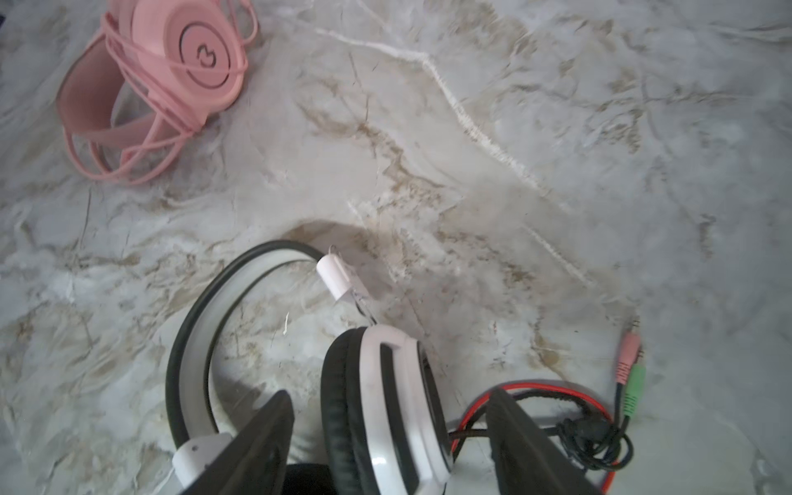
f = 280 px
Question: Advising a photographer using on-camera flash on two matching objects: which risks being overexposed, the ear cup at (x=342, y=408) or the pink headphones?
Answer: the ear cup

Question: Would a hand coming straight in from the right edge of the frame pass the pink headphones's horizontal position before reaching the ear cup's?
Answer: no

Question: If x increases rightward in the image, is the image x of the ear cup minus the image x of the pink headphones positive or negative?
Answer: positive

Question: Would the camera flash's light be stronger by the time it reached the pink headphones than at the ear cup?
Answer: no

